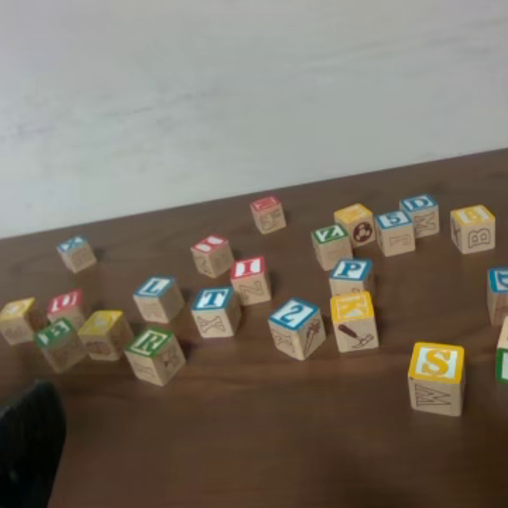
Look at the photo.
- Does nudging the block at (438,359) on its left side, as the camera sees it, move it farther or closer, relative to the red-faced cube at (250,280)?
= farther
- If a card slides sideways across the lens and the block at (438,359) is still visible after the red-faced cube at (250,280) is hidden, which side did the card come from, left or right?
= left
